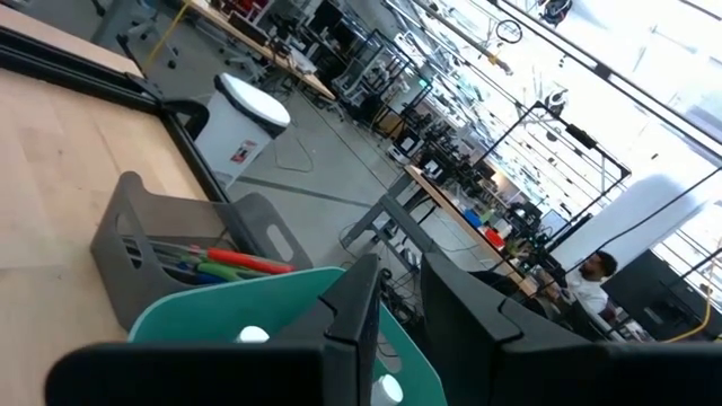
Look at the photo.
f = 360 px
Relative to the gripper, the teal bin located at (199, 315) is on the left.
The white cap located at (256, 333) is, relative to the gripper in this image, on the left.
